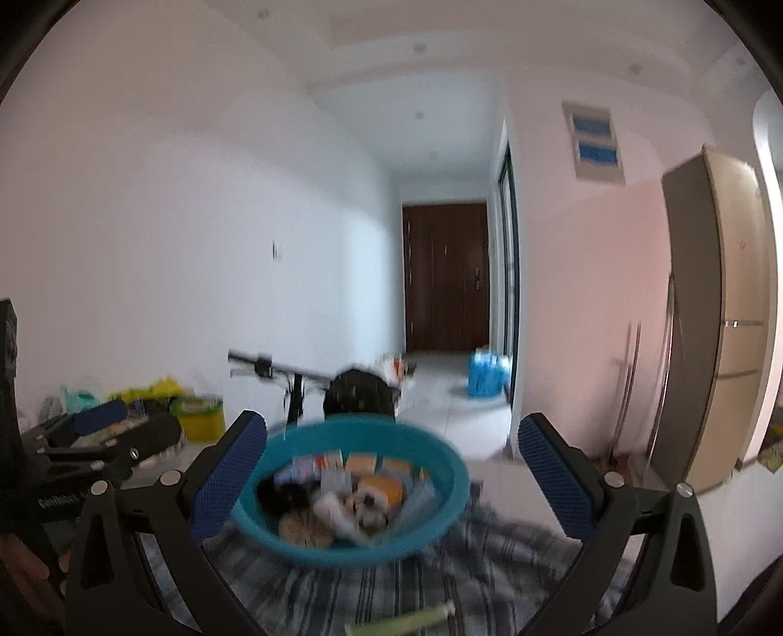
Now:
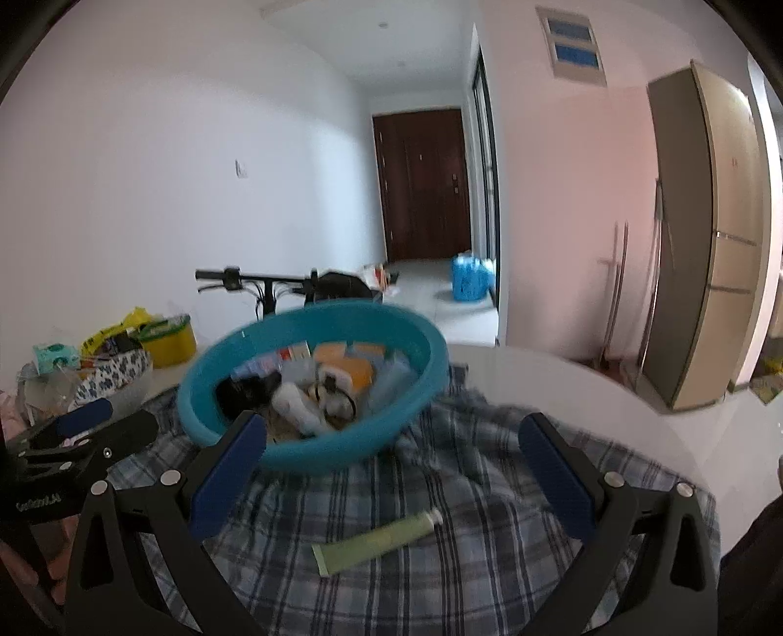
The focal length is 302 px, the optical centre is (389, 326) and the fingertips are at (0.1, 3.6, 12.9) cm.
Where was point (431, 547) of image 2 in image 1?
[444, 631]
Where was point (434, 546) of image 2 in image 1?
[446, 631]
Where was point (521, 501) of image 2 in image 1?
[520, 598]
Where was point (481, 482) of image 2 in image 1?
[487, 582]
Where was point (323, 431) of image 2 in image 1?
[357, 537]
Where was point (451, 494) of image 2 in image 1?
[463, 592]
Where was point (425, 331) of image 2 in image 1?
[448, 456]
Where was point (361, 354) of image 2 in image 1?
[392, 471]
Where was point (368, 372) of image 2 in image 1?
[400, 492]
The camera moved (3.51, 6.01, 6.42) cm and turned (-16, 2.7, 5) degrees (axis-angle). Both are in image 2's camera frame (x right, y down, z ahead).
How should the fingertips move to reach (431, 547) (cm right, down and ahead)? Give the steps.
Match in image 1: (444, 631)
Lens distortion: too large to triangulate
Depth ≈ 20.6 cm
Right of the camera ≈ 3.6 cm
Down from the camera ≈ 18.9 cm
From the fingertips = (right, down, depth) − fingertips = (3.6, 18.9, 20.6) − (0.1, 3.6, 12.9) = (3.5, 15.3, 7.7) cm
Between the fingers? no
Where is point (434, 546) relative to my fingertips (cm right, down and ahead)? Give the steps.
Match in image 1: (446, 631)
Lens distortion: too large to triangulate
Depth ≈ 20.5 cm
Right of the camera ≈ 3.8 cm
Down from the camera ≈ 18.8 cm
From the fingertips = (right, down, depth) − fingertips = (3.8, 18.8, 20.5) − (0.1, 3.6, 12.9) = (3.7, 15.2, 7.6) cm
Between the fingers? no
